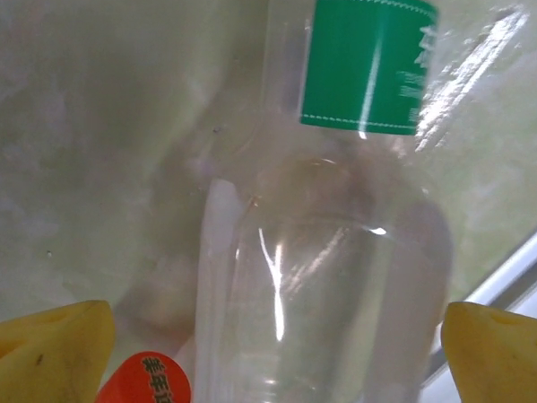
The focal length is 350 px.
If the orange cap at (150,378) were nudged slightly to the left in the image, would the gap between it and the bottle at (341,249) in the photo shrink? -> No.
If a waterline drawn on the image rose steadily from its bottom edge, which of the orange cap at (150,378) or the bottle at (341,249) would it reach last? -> The bottle.
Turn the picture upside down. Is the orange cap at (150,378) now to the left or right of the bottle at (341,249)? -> Right.
